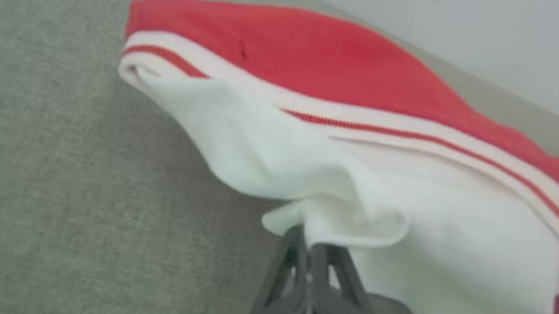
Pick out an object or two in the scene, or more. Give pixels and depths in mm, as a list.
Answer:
- garment [452, 226]: 119 mm

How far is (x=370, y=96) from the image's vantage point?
0.472 feet

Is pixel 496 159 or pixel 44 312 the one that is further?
pixel 496 159

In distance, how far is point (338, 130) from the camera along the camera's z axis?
0.425 feet

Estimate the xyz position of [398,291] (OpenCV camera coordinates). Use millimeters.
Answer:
(39, 44, 140)

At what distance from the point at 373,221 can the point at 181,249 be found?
0.060 metres

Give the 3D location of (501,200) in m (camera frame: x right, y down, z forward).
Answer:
(0.067, 0.013, 0.129)

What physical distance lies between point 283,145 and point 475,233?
2.34 inches

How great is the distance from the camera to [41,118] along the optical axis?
145 millimetres

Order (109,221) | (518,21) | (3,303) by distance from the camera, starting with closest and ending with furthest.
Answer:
(3,303) → (109,221) → (518,21)

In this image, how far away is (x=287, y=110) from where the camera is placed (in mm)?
132

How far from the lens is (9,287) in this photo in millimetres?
107

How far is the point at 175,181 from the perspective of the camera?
148 mm

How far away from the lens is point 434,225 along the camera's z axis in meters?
0.118

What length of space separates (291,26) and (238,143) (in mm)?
61

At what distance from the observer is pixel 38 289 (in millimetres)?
109

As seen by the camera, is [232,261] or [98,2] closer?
[232,261]
